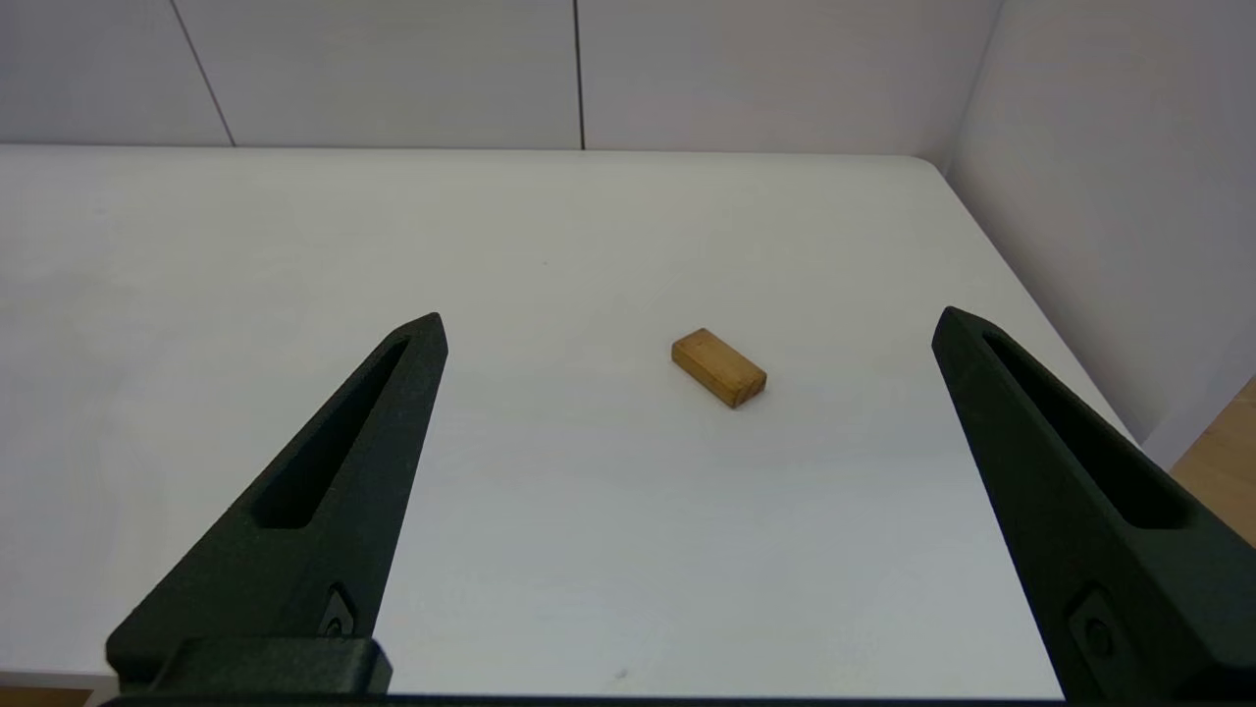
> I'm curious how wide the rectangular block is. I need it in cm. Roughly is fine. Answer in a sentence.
Width-wise, the rectangular block comes in at 3 cm.
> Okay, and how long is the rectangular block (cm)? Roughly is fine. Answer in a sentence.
The maximum extent of the rectangular block is roughly 6 cm.
